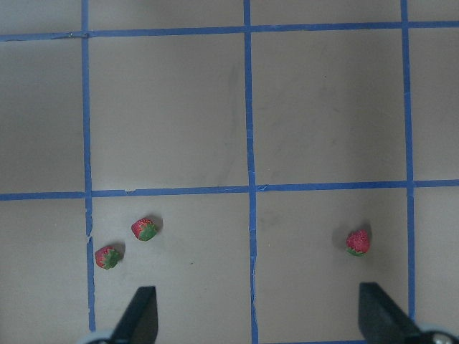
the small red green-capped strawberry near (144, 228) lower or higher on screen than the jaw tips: Higher.
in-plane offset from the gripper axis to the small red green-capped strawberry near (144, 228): 0.14 m left / 0.05 m down.
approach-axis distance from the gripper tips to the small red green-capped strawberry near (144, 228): 0.30 m.
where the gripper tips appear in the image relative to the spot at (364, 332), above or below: Above.
